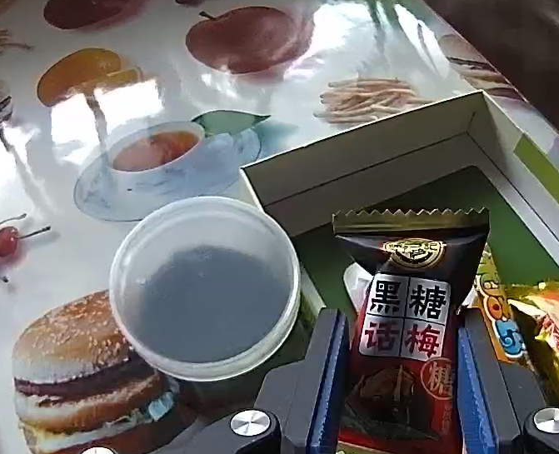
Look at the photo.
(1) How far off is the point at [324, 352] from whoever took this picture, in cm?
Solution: 10.2 cm, roughly.
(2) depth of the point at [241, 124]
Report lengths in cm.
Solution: Its depth is about 28.3 cm.
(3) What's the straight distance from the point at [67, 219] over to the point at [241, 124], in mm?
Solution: Estimated: 108 mm.
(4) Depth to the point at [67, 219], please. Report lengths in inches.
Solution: Roughly 9.8 in.
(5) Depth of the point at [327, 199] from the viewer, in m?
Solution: It's 0.248 m away.
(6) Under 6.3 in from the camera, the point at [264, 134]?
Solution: no
